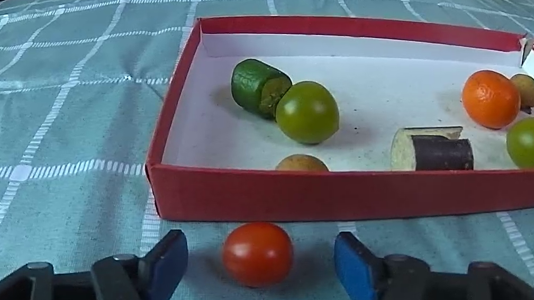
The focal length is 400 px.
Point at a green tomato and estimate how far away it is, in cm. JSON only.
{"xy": [307, 111], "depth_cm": 21.1}
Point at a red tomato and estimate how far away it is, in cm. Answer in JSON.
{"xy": [257, 254], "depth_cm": 14.5}
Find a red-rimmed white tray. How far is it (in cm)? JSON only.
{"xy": [389, 73], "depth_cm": 30.3}
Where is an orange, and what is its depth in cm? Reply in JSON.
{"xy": [489, 94], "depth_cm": 23.5}
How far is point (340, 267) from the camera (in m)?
0.13
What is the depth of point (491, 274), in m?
0.08
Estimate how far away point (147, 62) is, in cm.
31.9
